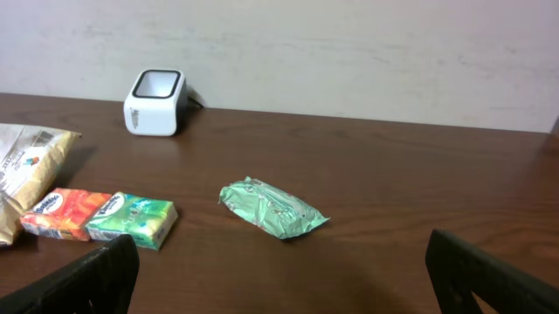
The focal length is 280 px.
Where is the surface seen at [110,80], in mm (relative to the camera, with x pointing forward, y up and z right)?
(589, 157, -348)

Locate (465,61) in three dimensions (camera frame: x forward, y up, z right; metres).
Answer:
(0.519, 0.174, 0.349)

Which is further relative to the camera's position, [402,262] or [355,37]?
[355,37]

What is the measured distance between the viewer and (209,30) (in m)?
0.52

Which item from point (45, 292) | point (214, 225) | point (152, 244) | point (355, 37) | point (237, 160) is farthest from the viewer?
point (355, 37)

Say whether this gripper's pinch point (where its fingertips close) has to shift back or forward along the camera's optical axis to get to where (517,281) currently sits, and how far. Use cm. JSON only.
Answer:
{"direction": "back", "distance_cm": 3.3}

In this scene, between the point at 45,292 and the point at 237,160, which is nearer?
the point at 45,292

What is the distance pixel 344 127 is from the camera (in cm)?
55.4

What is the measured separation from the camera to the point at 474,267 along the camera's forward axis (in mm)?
73

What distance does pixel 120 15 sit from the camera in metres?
0.52

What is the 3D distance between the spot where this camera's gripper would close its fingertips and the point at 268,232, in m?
0.22

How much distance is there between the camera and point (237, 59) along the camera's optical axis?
1.794 feet

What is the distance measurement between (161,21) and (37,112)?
0.31 meters

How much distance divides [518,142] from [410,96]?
0.714 ft

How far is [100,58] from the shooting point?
56.5 cm

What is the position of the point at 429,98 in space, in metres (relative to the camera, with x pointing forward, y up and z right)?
(0.560, 0.113, 0.303)

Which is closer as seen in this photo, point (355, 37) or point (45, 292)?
point (45, 292)

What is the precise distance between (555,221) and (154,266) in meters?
0.47

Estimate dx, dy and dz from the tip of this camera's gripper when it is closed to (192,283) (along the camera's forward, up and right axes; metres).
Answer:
(0.165, -0.083, -0.078)

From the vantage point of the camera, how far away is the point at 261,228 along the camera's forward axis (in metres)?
0.32

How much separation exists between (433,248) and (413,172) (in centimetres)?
37.6

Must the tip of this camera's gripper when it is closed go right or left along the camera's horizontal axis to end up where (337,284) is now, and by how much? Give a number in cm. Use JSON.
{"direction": "right", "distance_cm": 5.7}

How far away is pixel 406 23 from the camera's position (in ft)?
1.61

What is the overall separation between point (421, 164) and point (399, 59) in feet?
0.68

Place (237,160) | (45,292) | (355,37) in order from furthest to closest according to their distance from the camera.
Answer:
1. (355,37)
2. (237,160)
3. (45,292)

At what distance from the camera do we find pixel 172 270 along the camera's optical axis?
0.27 meters

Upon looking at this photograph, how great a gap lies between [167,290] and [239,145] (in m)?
0.27
